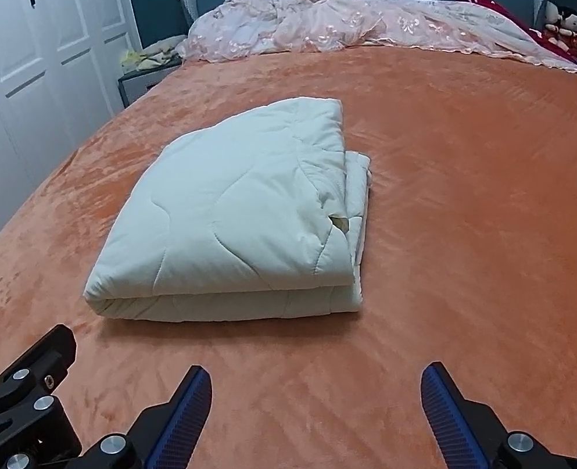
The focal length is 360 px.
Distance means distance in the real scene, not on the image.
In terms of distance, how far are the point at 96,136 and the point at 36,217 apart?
38.1 cm

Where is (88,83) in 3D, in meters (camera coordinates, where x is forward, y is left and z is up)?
(1.591, 1.070, 0.831)

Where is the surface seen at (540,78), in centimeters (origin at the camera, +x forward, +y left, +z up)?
(93.1, -84.2, 57.7)

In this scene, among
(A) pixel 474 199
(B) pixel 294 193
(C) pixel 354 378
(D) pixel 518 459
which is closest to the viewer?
(D) pixel 518 459

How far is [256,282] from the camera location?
279 mm

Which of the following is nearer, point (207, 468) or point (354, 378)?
point (207, 468)

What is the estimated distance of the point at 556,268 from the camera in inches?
12.10

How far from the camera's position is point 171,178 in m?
0.357

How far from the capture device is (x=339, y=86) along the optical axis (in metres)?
0.856

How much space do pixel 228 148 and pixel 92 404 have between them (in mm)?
286

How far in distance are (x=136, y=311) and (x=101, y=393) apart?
8.6cm

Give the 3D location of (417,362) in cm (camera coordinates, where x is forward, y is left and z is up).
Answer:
(26.2, -10.3, -10.2)

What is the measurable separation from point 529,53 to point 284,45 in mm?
1034

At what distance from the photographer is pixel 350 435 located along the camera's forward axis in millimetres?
226

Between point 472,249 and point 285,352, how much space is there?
0.227 metres

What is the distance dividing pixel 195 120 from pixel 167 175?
487 millimetres

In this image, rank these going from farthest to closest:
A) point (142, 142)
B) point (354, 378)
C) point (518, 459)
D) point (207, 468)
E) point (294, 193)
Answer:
point (142, 142) → point (294, 193) → point (354, 378) → point (207, 468) → point (518, 459)

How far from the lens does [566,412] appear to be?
0.630ft

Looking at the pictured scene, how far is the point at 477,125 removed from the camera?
23.86 inches

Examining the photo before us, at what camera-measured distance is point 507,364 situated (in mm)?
240

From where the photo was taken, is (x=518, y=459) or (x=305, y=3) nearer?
(x=518, y=459)

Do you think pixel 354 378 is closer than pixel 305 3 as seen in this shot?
Yes

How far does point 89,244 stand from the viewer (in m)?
0.468
